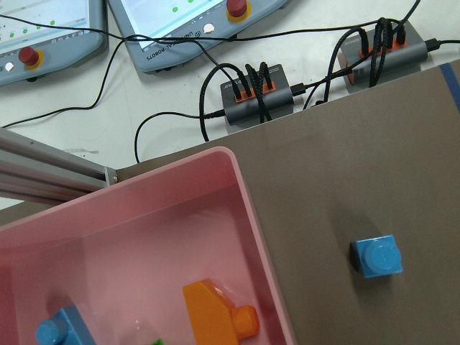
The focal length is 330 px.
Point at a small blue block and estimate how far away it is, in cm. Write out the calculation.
Pixel: (377, 254)
Edge pixels: (373, 238), (379, 275)
Size in pixels = sqrt((379 - 373)^2 + (275 - 238)^2) = 37 px
Physical size ≈ 3.0 cm
Distance = focal length * physical size / size in pixels = 330 * 3.0 / 37 = 26.8 cm
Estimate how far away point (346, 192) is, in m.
0.333
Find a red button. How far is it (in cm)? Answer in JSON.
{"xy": [29, 57], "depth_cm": 54.2}
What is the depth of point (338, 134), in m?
0.346
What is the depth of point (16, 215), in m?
0.413
